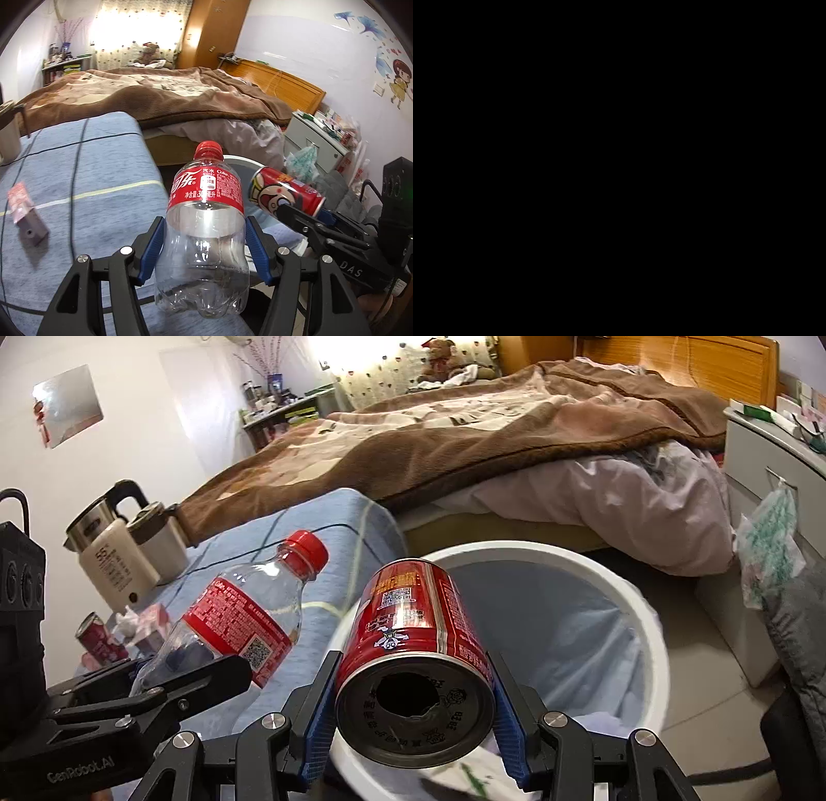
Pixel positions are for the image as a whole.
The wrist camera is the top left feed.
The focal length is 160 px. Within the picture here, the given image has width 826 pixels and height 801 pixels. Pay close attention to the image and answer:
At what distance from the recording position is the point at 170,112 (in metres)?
0.546

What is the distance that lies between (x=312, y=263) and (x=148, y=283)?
148 millimetres

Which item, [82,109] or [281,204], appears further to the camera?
[82,109]

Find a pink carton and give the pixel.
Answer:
(25, 212)

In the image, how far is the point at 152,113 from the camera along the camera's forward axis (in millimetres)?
527

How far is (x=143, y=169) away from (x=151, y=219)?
94 mm

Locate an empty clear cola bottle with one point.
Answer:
(204, 233)

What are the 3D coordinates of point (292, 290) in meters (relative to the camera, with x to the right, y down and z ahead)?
(0.037, 0.046, 0.046)

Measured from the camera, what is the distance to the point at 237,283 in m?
0.076

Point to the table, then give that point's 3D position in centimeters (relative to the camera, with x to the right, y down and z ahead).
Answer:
[103, 168], at (-16.4, -1.6, 22.3)

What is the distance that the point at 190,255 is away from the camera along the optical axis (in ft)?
0.253

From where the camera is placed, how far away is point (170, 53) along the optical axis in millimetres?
1929

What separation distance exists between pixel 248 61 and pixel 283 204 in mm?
1927

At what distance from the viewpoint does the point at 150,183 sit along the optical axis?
229 millimetres

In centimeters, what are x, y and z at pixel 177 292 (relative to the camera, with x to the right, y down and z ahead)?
(-1.5, 6.2, 7.0)

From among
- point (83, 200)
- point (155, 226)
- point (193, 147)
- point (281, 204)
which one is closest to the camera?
point (155, 226)

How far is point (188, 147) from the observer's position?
0.667m

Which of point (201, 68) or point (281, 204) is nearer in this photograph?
point (281, 204)

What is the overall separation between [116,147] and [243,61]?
192.3cm

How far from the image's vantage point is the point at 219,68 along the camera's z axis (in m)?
1.732
